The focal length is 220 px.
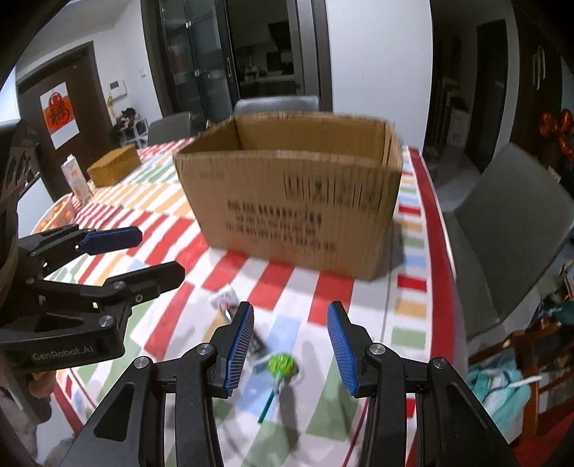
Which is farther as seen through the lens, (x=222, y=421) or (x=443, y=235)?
(x=443, y=235)

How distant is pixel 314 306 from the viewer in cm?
23.9

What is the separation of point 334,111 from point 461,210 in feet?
3.21

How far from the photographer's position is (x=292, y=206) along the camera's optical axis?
7.89 inches

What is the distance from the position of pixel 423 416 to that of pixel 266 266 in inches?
9.80

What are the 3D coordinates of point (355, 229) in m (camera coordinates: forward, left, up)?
(0.195, -0.059, 0.016)

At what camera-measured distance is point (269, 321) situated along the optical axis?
23.2 cm

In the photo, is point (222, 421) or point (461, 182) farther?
point (461, 182)

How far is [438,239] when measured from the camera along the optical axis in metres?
0.28

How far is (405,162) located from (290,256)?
410mm

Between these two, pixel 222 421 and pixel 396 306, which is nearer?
pixel 222 421

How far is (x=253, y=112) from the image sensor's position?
0.74 metres

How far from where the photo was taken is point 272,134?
11.75 inches

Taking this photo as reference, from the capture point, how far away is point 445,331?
19.2 cm

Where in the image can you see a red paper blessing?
(59, 115)

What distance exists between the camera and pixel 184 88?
1428 mm

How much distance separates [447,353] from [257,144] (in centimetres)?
38.3

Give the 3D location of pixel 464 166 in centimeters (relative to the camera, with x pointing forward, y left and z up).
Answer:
(198.2, -215.9, 101.0)
